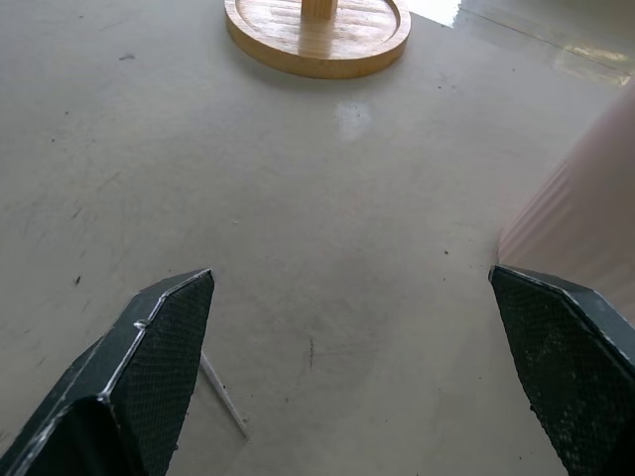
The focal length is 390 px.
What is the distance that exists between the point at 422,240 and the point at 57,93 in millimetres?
202

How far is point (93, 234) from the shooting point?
0.159 m

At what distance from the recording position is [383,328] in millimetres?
147

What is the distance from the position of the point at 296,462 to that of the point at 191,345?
2.38 inches

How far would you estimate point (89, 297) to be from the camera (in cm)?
14.4

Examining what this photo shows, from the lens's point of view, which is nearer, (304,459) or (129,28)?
(304,459)

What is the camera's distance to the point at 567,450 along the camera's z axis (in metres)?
0.069

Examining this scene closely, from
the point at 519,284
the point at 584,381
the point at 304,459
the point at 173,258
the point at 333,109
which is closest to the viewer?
the point at 584,381

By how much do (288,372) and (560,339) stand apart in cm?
8.7

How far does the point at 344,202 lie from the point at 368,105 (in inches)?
2.91

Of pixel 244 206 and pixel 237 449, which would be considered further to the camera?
pixel 244 206

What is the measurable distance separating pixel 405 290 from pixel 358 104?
4.59 inches

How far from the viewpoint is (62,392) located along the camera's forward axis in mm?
58

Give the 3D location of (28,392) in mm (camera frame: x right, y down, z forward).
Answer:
(-90, 49, 122)

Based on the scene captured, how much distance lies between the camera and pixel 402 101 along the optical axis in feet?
0.743

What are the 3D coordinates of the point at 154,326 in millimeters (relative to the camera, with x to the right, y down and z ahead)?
(-28, 16, 69)

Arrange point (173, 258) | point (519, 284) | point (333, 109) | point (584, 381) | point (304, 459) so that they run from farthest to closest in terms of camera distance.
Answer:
point (333, 109), point (173, 258), point (304, 459), point (519, 284), point (584, 381)

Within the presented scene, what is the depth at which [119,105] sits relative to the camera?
0.669 feet

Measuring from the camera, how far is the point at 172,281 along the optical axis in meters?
0.087

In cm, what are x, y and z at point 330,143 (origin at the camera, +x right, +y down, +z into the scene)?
(1.0, -4.9, 20.2)

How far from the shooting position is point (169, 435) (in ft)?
0.235

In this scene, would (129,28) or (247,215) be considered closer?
(247,215)

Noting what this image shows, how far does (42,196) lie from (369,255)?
5.65 inches
